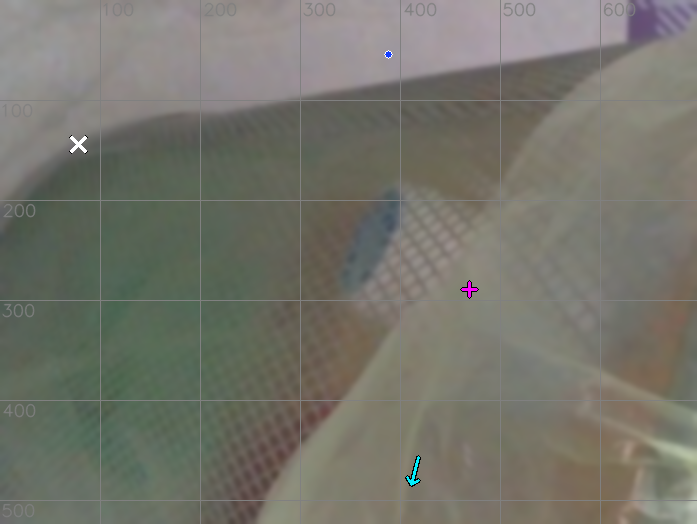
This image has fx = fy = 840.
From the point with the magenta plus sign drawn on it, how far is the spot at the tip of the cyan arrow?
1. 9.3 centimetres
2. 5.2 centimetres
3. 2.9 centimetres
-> 3. 2.9 centimetres
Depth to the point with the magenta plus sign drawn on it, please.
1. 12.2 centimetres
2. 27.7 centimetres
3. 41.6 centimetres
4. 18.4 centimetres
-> 1. 12.2 centimetres
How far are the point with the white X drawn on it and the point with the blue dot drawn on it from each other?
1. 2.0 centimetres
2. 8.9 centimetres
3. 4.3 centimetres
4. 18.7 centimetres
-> 4. 18.7 centimetres
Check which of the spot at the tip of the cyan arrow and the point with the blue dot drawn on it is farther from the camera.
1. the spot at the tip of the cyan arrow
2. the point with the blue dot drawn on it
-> 2. the point with the blue dot drawn on it
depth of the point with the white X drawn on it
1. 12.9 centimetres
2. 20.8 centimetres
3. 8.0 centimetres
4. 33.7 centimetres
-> 4. 33.7 centimetres
